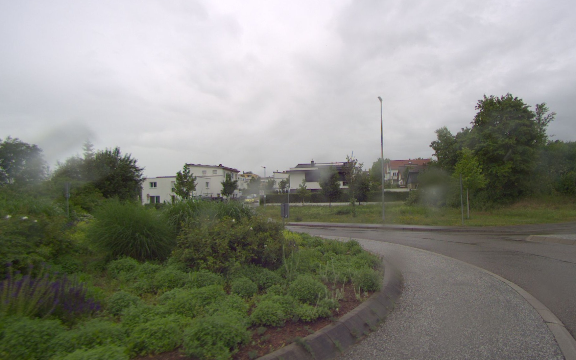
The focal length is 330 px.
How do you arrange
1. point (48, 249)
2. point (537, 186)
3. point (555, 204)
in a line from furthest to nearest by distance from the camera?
1. point (537, 186)
2. point (555, 204)
3. point (48, 249)

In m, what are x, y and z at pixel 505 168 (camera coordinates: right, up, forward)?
(19.03, 0.96, 28.29)

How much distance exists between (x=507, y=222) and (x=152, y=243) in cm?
2212

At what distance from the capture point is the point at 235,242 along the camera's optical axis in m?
5.46

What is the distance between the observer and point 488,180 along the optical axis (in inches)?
1197

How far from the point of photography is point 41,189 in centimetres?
2971

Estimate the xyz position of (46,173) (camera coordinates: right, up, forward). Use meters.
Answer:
(-26.27, 0.60, 37.42)

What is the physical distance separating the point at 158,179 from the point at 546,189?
65.1 metres

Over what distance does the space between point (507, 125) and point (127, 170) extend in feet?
127

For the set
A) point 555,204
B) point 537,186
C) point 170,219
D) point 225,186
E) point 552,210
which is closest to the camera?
point 170,219

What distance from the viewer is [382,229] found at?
1900cm

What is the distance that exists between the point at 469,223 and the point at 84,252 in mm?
20577

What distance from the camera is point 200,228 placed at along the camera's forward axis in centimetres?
586

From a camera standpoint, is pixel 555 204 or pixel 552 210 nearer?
pixel 552 210

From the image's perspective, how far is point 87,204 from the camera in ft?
100

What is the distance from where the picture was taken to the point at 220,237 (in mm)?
5375

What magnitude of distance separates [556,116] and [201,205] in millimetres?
40752

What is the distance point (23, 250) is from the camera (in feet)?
17.0

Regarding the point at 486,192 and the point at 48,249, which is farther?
the point at 486,192

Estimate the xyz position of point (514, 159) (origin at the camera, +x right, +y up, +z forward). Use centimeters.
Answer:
(2013, 171, 2873)

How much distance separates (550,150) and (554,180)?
3855 mm

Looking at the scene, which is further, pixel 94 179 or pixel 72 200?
pixel 94 179

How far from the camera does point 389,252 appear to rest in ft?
29.1
